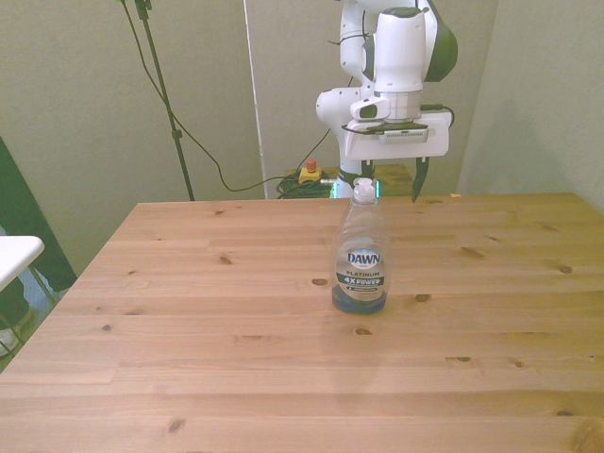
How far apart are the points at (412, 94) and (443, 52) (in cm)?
12.3
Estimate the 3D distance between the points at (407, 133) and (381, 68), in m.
0.129
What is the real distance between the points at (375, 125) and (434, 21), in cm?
25.3
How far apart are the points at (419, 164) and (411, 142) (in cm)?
5.2
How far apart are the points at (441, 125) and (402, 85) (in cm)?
11.4
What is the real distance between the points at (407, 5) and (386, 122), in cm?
29.4
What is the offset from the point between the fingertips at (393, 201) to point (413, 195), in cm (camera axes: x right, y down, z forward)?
4.0, -1.1, -1.3
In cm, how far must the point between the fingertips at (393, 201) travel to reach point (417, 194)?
5.1
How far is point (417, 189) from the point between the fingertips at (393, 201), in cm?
5.5
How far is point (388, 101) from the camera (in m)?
0.650
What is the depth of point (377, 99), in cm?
66.5
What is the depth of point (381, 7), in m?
0.809
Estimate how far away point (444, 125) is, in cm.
68.5
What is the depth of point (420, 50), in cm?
61.4
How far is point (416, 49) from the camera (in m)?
0.610
